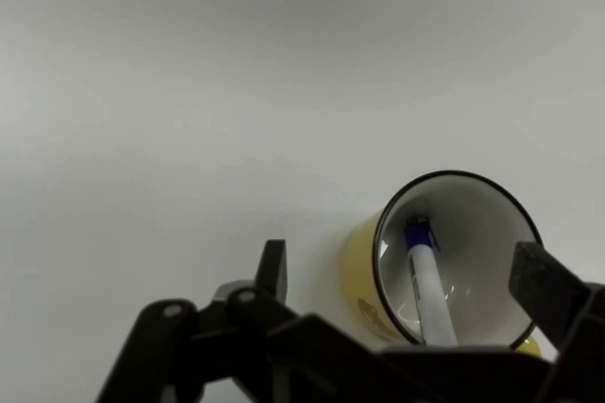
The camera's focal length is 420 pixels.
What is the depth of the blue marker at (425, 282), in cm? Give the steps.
True size ~ 1.4 cm
Edges: (412, 285), (440, 280)
Size in the image = sqrt((440 - 412)**2 + (285 - 280)**2) = 28 px
Distance = focal length * true size / size in the image = 420 * 1.4 / 28 = 21.0 cm
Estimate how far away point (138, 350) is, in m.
0.094
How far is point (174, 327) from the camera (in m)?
0.101
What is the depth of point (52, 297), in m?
0.239
